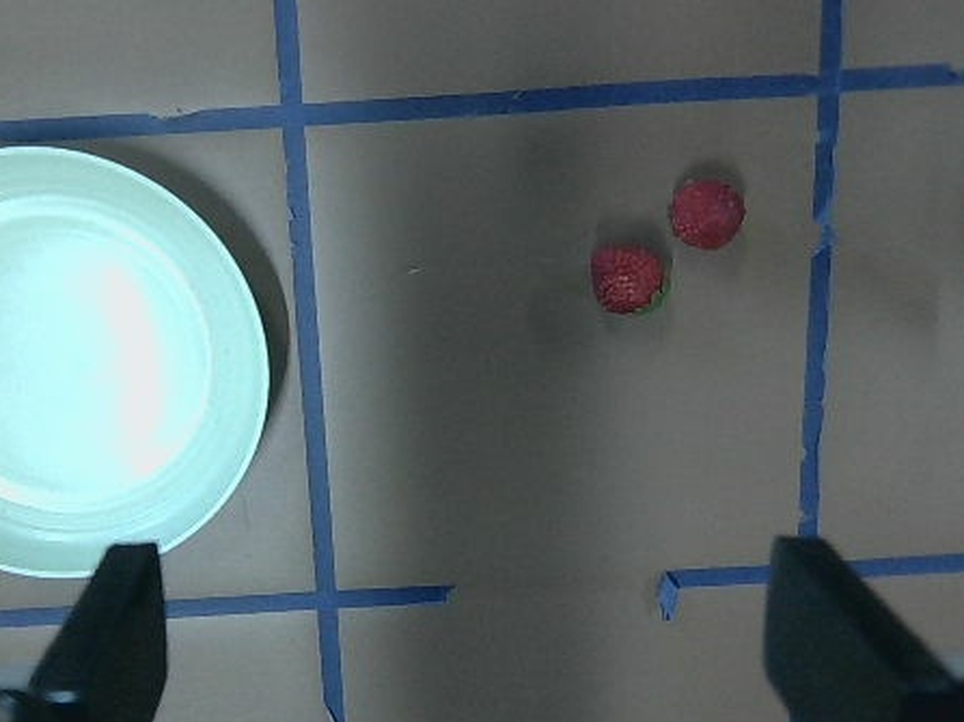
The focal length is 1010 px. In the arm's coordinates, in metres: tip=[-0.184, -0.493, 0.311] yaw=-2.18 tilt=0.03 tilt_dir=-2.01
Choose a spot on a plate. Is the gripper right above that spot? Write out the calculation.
Plate: pixel (44, 348)
Spot straight below the gripper: (412, 270)
Error right in the image ≈ -0.171 m
Error up in the image ≈ -0.033 m
Image right, in the arm's axes = (cos(yaw), sin(yaw)) = (cos(-2.18), sin(-2.18)) = (-0.572, -0.820)
Image up, in the arm's axes = (-sin(yaw), cos(yaw)) = (0.820, -0.572)
Move = error right · image right + error up · image up = -0.171 · (-0.572, -0.820) + (-0.033) · (0.820, -0.572) = (0.071, 0.159) m
Goal = tip + move = (-0.184, -0.493) + (0.071, 0.159) = (-0.113, -0.334) m
Length of the move = √(0.071² + 0.159²) = 0.174 m
Lined up (within 0.02 m)? 0.174 ≥ 0.02, so no
